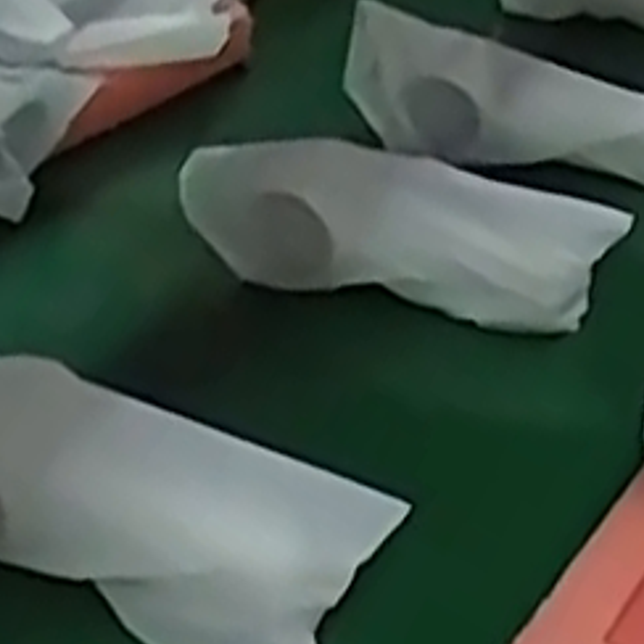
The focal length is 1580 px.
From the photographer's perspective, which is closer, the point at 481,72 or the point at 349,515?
the point at 349,515

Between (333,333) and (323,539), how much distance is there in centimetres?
22.9

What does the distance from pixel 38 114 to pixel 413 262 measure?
207mm

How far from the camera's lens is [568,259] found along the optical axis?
2.257 ft

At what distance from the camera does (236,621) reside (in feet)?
1.78

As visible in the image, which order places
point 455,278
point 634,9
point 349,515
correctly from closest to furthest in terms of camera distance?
point 349,515 → point 455,278 → point 634,9

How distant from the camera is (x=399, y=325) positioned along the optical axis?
2.451 feet

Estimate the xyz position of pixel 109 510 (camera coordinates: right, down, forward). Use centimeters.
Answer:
(-7.3, 6.5, 55.7)

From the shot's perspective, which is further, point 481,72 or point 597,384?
point 481,72

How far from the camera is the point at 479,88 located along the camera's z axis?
80.3cm

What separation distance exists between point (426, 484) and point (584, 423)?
8.8 centimetres

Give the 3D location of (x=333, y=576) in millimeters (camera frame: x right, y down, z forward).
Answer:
(4, 86, 543)

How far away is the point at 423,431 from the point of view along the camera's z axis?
30.23 inches

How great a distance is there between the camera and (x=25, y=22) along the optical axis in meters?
0.78

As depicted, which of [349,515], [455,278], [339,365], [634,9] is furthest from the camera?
[634,9]

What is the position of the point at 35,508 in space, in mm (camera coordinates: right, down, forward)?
(-100, 65, 566)

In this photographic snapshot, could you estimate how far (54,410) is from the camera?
1.887 ft

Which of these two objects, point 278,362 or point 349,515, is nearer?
point 349,515

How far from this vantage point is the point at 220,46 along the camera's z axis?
2.811ft

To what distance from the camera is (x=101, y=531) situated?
55.9 cm

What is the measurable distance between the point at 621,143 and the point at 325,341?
187 millimetres

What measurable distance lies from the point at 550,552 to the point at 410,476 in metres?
0.08

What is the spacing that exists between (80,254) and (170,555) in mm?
320
